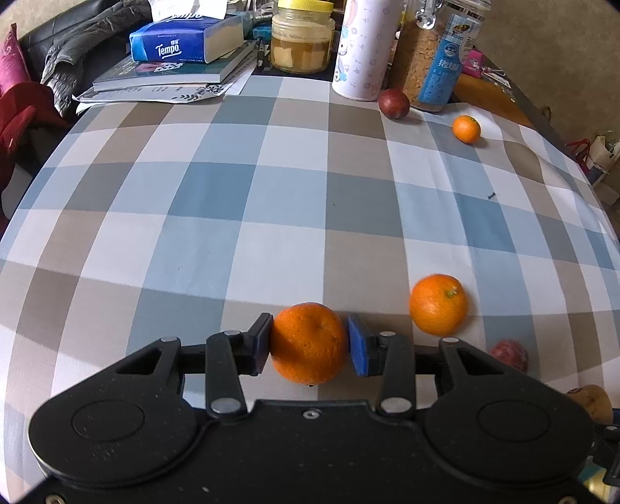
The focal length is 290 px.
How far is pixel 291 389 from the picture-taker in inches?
6.23

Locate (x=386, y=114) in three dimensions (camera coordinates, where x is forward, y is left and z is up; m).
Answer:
(0.309, -0.087, 0.164)

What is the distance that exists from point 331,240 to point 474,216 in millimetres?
149

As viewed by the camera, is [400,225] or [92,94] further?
[92,94]

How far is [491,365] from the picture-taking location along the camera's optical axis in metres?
0.07

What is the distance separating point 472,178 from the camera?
278mm

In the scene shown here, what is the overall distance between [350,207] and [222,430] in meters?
0.20

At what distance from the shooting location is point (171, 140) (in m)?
0.26

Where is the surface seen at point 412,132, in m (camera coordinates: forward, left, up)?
(0.306, -0.117, 0.142)

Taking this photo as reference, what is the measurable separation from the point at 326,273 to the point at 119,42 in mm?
752

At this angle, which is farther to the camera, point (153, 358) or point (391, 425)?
point (153, 358)

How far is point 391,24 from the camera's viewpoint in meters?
0.24

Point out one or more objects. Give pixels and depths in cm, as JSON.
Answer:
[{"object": "checked tablecloth", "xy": [271, 202], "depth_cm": 22.7}, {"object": "white canister", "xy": [362, 50], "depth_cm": 26.9}, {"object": "small orange", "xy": [466, 129], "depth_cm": 29.6}]

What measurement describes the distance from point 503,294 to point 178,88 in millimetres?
437

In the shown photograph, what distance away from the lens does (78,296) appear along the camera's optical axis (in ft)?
0.54

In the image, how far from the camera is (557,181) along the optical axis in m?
0.31

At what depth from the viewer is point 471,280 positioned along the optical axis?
0.689 feet

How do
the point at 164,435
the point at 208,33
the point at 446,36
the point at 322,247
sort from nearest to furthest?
1. the point at 164,435
2. the point at 322,247
3. the point at 446,36
4. the point at 208,33
